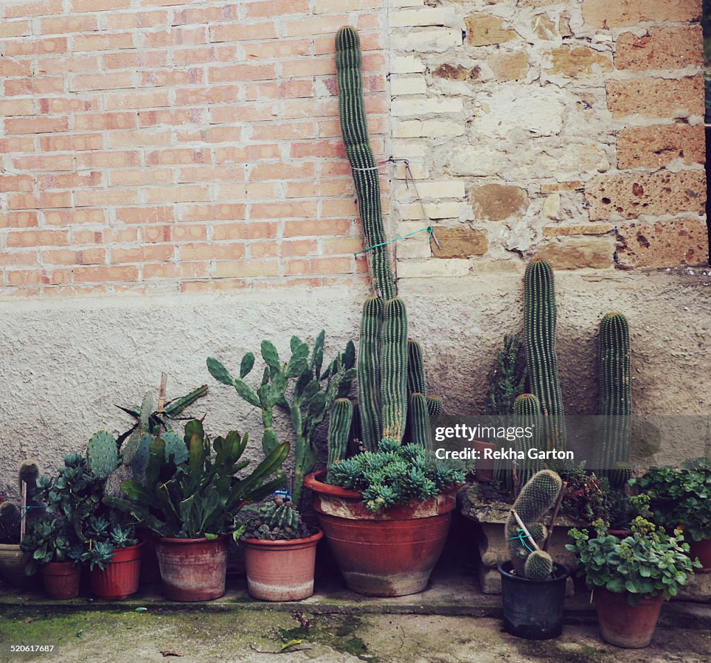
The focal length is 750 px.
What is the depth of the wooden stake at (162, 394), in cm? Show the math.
Opposite edges: (164, 372), (160, 411)
Actual span ≈ 19.6 cm
Apparent span = √((164 - 160)² + (411 - 372)²) = 39 px
Distance from the camera = focal length × actual span / apparent span = 750 × 19.6 / 39 = 376.9 cm
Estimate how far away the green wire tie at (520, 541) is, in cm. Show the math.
Opposite edges: (507, 541), (534, 541)
Actual span ≈ 10.6 cm
Apparent span = 534 - 507 = 27 px
Distance from the camera = focal length × actual span / apparent span = 750 × 10.6 / 27 = 294.4 cm
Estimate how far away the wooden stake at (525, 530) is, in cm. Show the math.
Opposite edges: (511, 509), (538, 551)
Actual span ≈ 19.0 cm
Apparent span = √((538 - 511)² + (551 - 509)²) = 50 px
Distance from the camera = focal length × actual span / apparent span = 750 × 19.0 / 50 = 285.0 cm
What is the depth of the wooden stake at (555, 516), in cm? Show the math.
Opposite edges: (564, 481), (544, 550)
Actual span ≈ 29.1 cm
Apparent span = √((564 - 544)² + (550 - 481)²) = 72 px
Distance from the camera = focal length × actual span / apparent span = 750 × 29.1 / 72 = 303.1 cm
